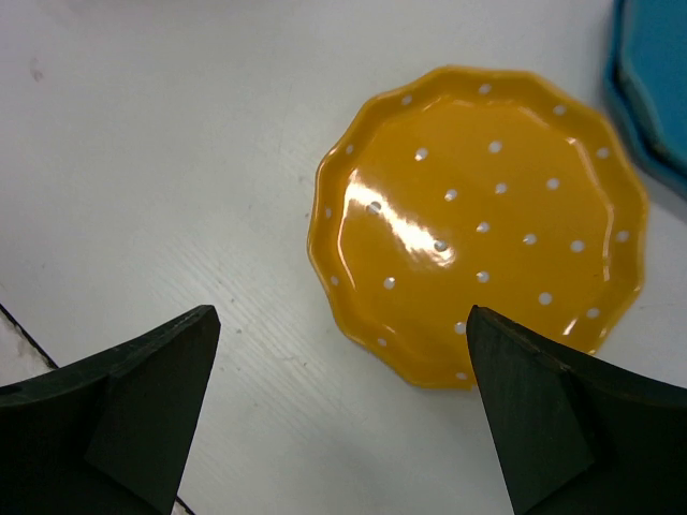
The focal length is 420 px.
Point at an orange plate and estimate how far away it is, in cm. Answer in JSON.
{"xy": [473, 187], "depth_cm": 26.1}
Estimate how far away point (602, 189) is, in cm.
25.0
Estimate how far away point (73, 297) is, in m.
0.293
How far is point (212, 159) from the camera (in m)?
0.290
